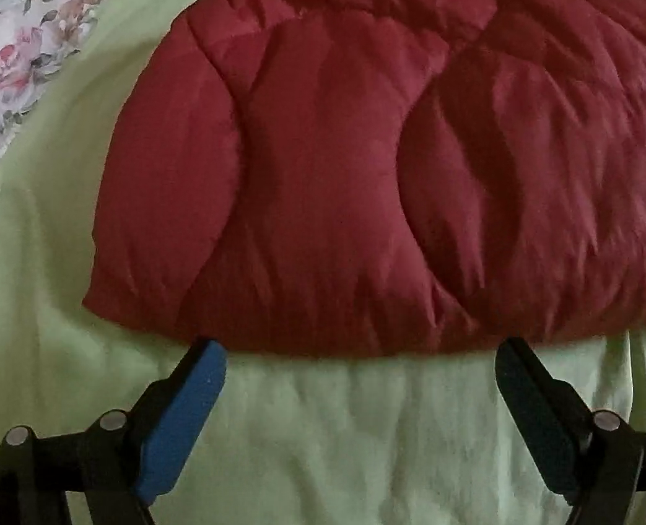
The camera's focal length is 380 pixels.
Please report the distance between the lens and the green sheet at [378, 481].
6.8 in
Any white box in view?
No
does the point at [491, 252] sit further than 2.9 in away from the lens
Yes
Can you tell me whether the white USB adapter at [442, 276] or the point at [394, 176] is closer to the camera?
Not found
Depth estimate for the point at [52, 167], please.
11.0 in
